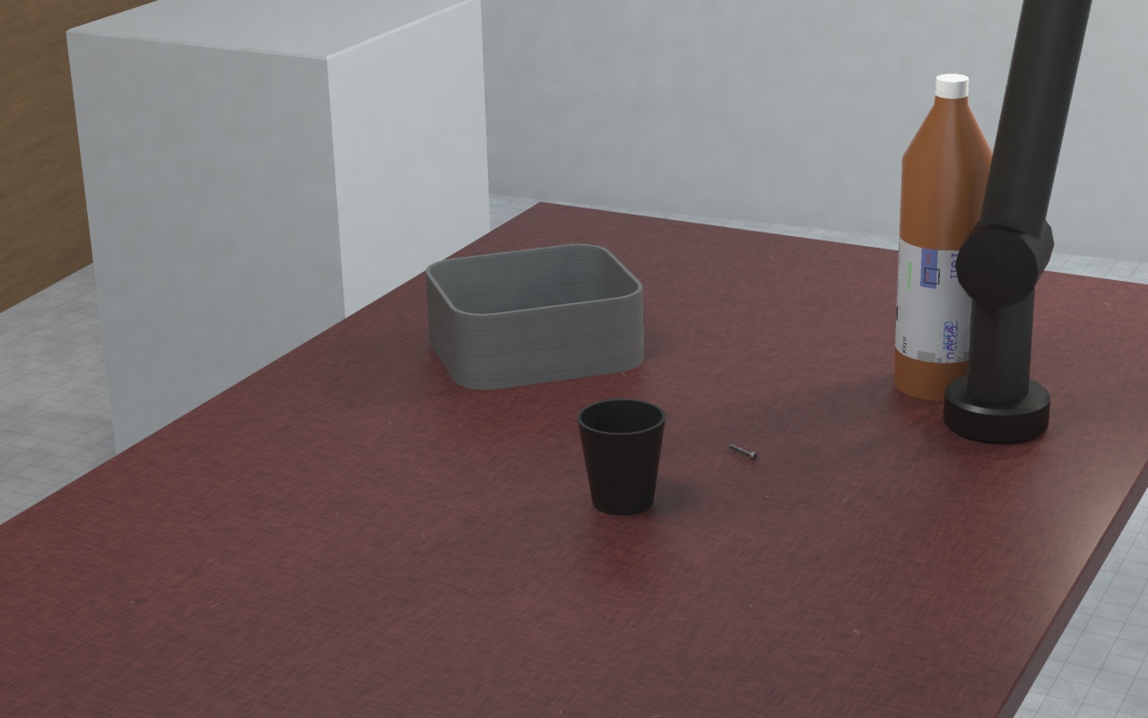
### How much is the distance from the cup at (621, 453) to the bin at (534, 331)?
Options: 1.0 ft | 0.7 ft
1.0 ft

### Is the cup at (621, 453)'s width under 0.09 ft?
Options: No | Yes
No

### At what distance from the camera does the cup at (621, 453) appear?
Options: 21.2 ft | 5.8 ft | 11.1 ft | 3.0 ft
5.8 ft

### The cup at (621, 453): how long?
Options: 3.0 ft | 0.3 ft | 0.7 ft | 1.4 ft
0.3 ft

